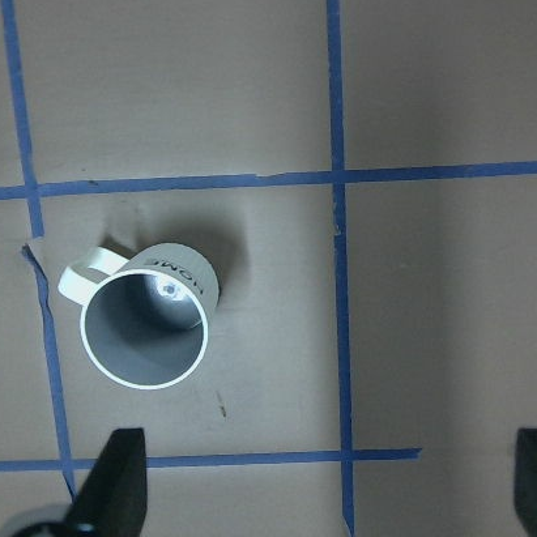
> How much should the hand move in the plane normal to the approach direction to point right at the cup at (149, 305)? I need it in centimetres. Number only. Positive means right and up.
[-12.0, -4.4]
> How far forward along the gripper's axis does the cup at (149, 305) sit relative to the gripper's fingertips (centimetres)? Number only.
32.7
